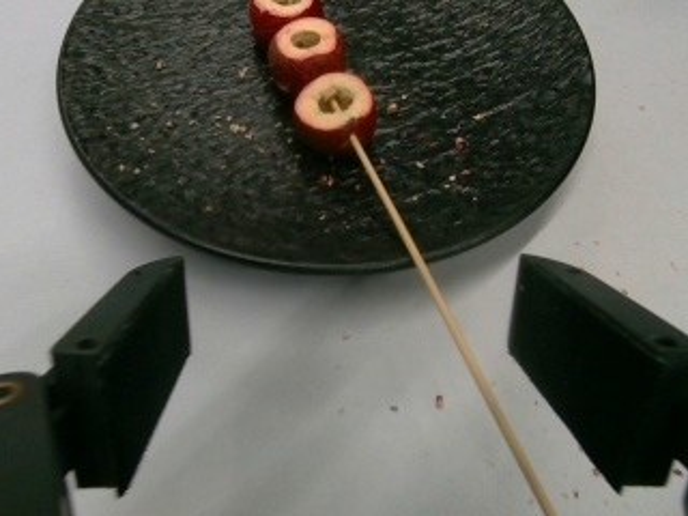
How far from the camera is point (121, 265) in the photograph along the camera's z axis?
0.519 ft

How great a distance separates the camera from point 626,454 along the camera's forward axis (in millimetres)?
75

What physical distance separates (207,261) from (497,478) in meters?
0.114

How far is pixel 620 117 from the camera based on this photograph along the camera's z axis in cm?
21.1

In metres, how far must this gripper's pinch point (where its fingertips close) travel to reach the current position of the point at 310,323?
0.044

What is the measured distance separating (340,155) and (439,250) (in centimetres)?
5.4

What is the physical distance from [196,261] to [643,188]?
0.174 meters

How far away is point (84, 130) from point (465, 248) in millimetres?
135

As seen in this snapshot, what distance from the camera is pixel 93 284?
154mm

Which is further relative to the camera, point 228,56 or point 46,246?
point 228,56

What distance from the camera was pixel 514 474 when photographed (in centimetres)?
14.0

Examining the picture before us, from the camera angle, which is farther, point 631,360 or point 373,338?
point 373,338

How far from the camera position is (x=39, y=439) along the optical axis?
0.167 ft

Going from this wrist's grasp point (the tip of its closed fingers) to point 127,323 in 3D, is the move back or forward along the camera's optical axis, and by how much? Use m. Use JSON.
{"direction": "back", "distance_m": 0.045}

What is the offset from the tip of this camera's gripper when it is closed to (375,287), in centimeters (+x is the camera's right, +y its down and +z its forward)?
(1.1, 0.2, 4.9)

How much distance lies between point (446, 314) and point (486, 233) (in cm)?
2.9

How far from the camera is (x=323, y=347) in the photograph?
15.1cm

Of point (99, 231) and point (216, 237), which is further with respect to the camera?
point (99, 231)

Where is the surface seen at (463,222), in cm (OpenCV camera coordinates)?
(3.8, -1.1, 15.4)

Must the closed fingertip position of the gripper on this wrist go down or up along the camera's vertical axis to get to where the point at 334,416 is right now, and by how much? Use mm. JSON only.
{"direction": "down", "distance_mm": 41}

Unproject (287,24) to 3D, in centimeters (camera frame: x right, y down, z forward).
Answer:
(-2.3, -9.5, 18.8)

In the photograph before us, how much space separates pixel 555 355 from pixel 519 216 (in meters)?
0.074

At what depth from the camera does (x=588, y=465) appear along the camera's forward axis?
14.3cm

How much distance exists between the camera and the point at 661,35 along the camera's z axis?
0.238 m

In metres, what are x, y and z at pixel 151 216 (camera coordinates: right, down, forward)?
(-0.060, -0.013, 0.141)

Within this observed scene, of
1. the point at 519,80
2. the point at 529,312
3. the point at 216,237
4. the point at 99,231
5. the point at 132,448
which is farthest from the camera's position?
the point at 519,80

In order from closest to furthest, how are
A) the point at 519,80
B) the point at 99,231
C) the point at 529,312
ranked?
the point at 529,312
the point at 99,231
the point at 519,80
